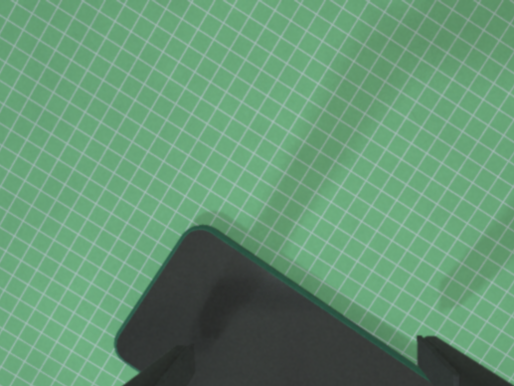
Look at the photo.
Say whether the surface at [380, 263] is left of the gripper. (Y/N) N
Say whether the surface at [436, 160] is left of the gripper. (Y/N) N
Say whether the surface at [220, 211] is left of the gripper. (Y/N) Y
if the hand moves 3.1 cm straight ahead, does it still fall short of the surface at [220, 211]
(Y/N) N
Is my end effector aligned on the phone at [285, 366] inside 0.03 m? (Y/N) Y
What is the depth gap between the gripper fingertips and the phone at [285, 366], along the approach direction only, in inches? 0.4 in
